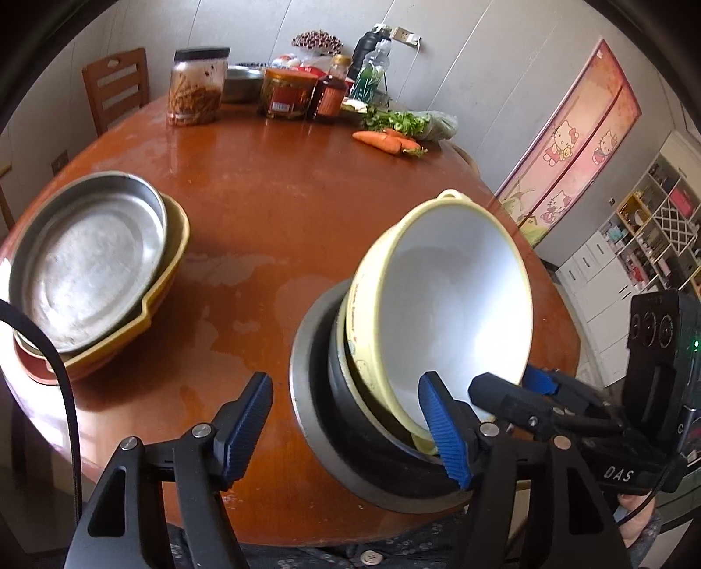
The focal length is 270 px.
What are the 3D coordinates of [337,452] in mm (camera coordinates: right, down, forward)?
(-4, 62, 101)

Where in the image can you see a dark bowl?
(372, 419)

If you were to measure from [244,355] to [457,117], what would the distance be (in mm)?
1516

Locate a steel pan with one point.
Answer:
[88,263]

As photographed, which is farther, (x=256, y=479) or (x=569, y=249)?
(x=569, y=249)

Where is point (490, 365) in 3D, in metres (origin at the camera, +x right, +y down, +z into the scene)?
(0.086, 0.036, 0.143)

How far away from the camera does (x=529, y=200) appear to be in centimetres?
157.2

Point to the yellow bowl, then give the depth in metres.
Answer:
(443, 302), 0.151 metres

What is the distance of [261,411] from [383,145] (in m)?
0.476

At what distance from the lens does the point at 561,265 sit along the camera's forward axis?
7.843 feet

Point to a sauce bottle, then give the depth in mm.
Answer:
[330,92], 379 mm

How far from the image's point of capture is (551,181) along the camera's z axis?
55.55 inches

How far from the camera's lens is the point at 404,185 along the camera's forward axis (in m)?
0.372

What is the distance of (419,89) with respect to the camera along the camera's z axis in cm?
93.7

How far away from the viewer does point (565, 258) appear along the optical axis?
7.475 feet

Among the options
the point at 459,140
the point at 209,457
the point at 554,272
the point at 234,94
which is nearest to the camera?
the point at 209,457

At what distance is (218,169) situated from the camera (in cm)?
25.6

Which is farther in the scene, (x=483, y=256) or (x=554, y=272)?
(x=554, y=272)

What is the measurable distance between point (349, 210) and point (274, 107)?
0.986ft

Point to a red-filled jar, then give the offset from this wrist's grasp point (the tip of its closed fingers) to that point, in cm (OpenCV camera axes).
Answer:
(287, 93), offset (-10.6, -40.9, 22.6)

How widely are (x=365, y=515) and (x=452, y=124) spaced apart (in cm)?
90.7

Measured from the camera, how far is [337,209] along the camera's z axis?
276 millimetres

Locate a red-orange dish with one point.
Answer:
(30, 365)
